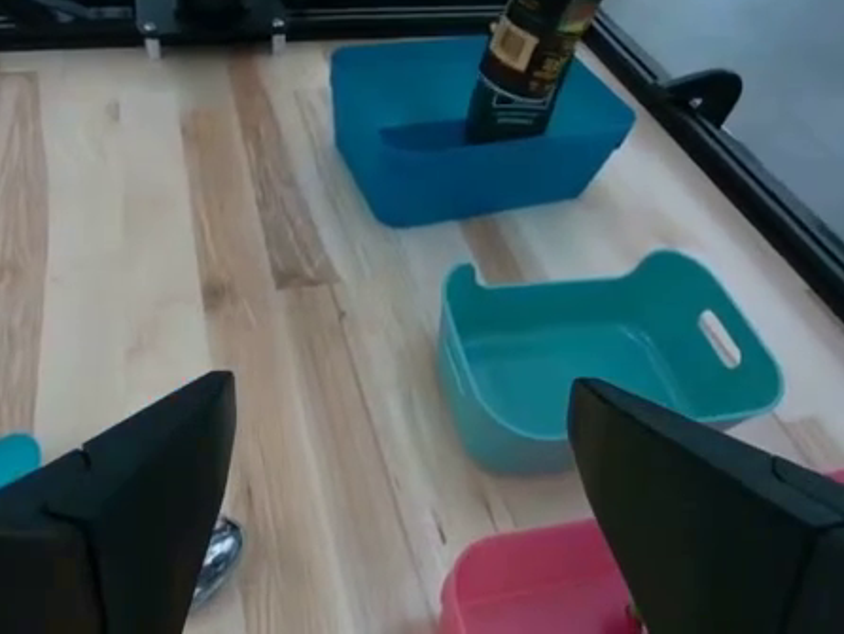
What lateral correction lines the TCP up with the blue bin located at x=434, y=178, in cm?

Right: 4.0 centimeters.

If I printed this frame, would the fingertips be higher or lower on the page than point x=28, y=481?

Higher.

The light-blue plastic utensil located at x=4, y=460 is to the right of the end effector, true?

No.

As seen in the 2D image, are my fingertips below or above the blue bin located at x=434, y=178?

Below.

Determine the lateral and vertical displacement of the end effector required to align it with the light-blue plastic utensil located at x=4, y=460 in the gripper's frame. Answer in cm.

Left: 16.3 centimeters, down: 10.8 centimeters.

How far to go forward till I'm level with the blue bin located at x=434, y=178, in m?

Approx. 0.276 meters.

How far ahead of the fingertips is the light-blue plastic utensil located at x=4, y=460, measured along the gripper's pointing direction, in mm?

Approx. 131 millimeters.

